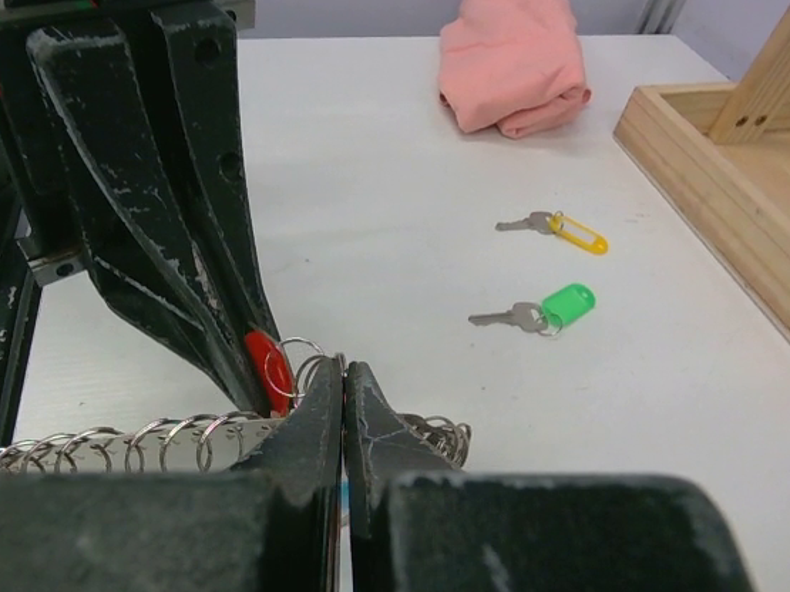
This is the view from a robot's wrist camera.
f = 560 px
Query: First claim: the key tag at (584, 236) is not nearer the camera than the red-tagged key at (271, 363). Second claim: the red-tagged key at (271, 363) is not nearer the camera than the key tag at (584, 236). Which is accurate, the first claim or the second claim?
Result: The first claim.
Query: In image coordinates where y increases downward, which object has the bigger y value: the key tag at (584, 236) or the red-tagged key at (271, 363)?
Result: The red-tagged key.
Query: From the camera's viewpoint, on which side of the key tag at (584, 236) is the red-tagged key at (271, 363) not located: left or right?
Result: Right.
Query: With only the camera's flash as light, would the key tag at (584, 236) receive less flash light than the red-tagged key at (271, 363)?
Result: Yes.
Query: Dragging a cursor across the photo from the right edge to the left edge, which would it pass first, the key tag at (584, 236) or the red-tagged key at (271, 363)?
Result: The key tag.
